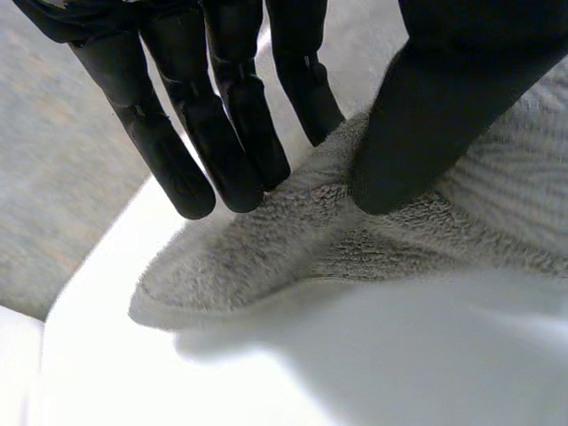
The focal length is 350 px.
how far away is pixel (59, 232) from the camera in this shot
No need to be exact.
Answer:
19 in.
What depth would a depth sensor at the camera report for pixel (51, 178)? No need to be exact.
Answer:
19 in.
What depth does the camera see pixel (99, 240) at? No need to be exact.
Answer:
21 in.
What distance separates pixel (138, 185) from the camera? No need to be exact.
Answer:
21 in.
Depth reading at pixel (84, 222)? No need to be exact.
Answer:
20 in.
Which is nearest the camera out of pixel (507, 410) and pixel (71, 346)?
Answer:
Pixel (507, 410).
